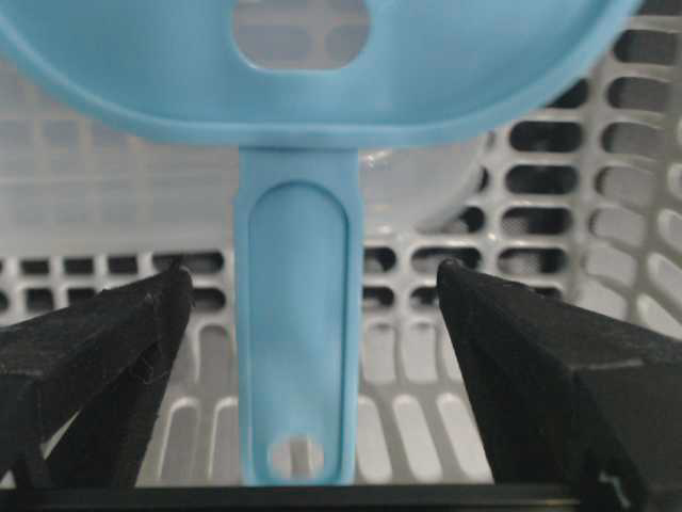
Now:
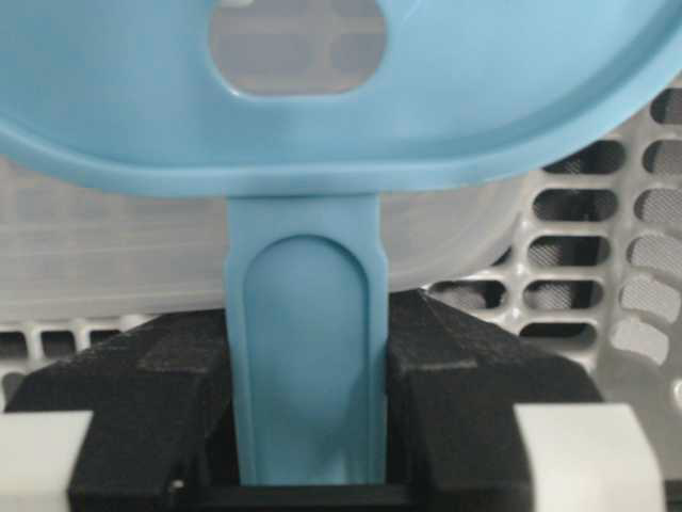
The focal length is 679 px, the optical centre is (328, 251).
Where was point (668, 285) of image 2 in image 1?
[624, 252]
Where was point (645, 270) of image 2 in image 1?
[604, 239]
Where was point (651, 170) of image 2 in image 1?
[610, 149]
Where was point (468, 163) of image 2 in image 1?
[434, 127]
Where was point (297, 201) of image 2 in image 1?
[298, 156]
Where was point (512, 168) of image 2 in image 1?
[469, 131]
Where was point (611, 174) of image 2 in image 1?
[574, 152]
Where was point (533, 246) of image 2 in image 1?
[505, 217]
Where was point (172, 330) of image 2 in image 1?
on the gripper
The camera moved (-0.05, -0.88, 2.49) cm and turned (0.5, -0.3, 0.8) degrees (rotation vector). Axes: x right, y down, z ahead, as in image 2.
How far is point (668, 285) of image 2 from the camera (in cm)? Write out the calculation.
In image 1: (624, 252)
Lens distortion: small
Corrected for the turn = (624, 252) rotated by (-0.5, 0.3, -0.8) degrees = (628, 254)
Disparity in x = 628 - 668 = -40 px
Pixels from centre = 628 - 328 = 300 px
Depth = (focal length * move right - pixels from centre * move ahead) / disparity = (679 * (-0.05) - 300 * 2.49) / (-40) = (-33.95 - 747) / (-40) = -780.95 / (-40) = 19.5 cm
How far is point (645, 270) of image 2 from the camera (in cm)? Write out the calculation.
In image 1: (604, 239)
Lens distortion: small
Corrected for the turn = (604, 239) rotated by (-0.5, 0.3, -0.8) degrees = (608, 241)
Disparity in x = 608 - 645 = -37 px
Pixels from centre = 608 - 328 = 280 px
Depth = (focal length * move right - pixels from centre * move ahead) / disparity = (679 * (-0.05) - 280 * 2.49) / (-37) = (-33.95 - 697.2) / (-37) = -731.15 / (-37) = 19.8 cm
